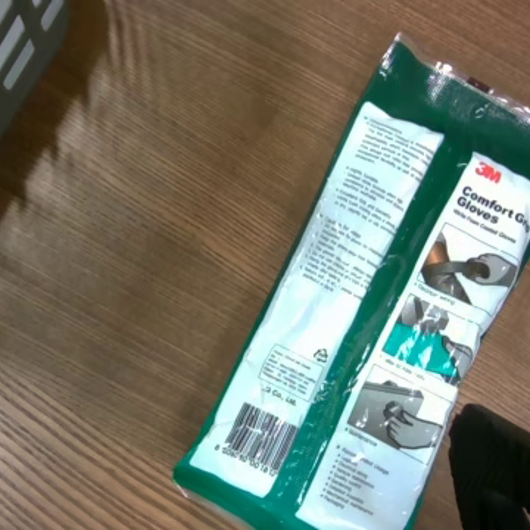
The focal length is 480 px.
Measured from the camera, the barcode is 268 mm away.
Measured from the camera, the green package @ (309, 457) is 270 mm away.
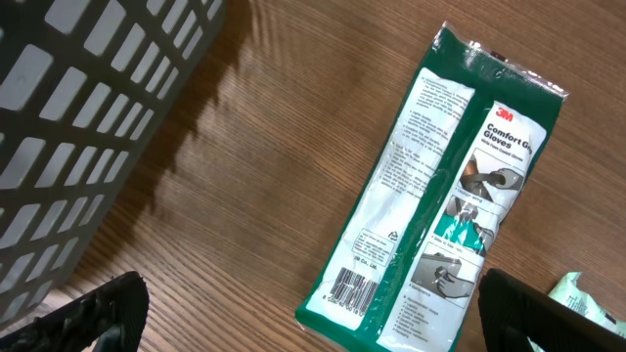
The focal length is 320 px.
Measured from the camera, the printed barcode is 270 mm away.
Measured from the camera, the green pack @ (385, 303) is 272 mm away.
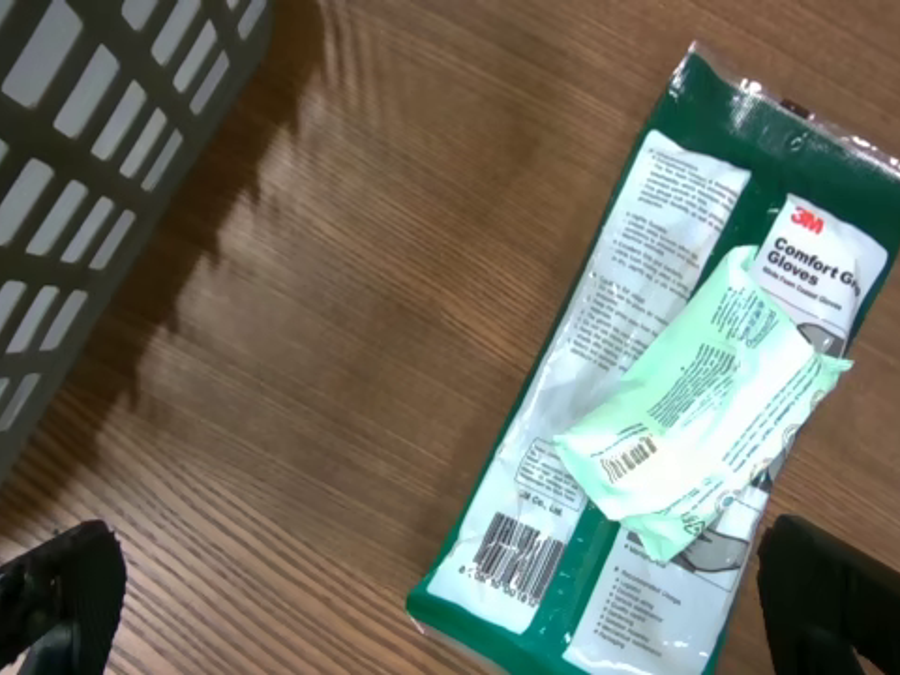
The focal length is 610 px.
Measured from the camera, the green pack @ (542, 591) is 270 mm away.
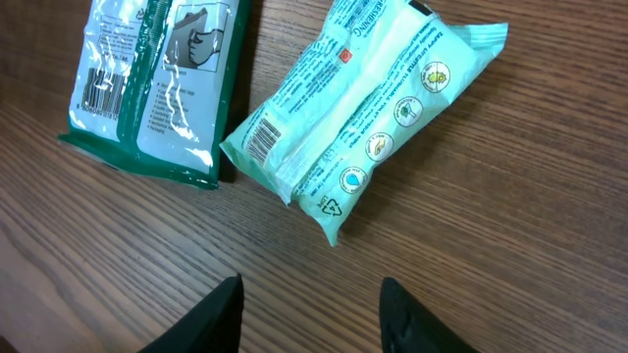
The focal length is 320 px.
Measured from the camera, the printed barcode @ (267, 133) is 158 mm away.
